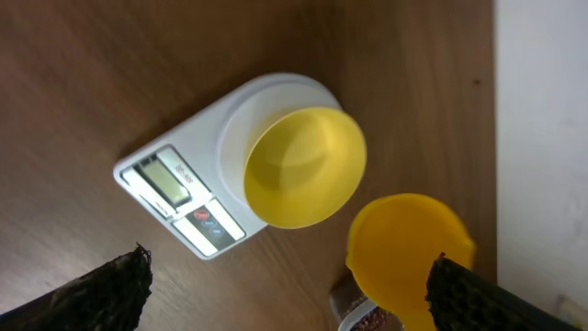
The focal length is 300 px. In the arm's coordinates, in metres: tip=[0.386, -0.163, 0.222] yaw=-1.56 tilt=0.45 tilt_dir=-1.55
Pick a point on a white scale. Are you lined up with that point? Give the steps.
White scale: at (180, 175)
Where the gripper would land: (189, 104)
Gap right in the image ≈ -0.020 m
Gap up in the image ≈ -0.062 m
Image right, in the arm's axes = (cos(yaw), sin(yaw)) = (cos(-1.56), sin(-1.56)) = (0.011, -1.000)
Image up, in the arm's axes = (-sin(yaw), cos(yaw)) = (1.000, 0.011)
Move = gap right * image right + gap up * image up = -0.020 * (0.011, -1.000) + (-0.062) * (1.000, 0.011) = (-0.062, 0.019) m
Goal = tip + move = (0.386, -0.163) + (-0.062, 0.019) = (0.324, -0.144) m
Length of the move = sqrt((-0.062)^2 + 0.019^2) = 0.065 m
Lined up (within 0.02 m)? 0.065 >= 0.02, so no
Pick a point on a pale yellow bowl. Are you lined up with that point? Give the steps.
Pale yellow bowl: at (305, 165)
Where the gripper would land: (189, 104)
Gap right in the image ≈ 0.102 m
Gap up in the image ≈ -0.064 m
Image right, in the arm's axes = (cos(yaw), sin(yaw)) = (cos(-1.56), sin(-1.56)) = (0.011, -1.000)
Image up, in the arm's axes = (-sin(yaw), cos(yaw)) = (1.000, 0.011)
Move = gap right * image right + gap up * image up = 0.102 * (0.011, -1.000) + (-0.064) * (1.000, 0.011) = (-0.063, -0.103) m
Goal = tip + move = (0.386, -0.163) + (-0.063, -0.103) = (0.323, -0.266) m
Length of the move = sqrt((-0.063)^2 + (-0.103)^2) = 0.121 m
Lined up (within 0.02 m)? 0.121 >= 0.02, so no
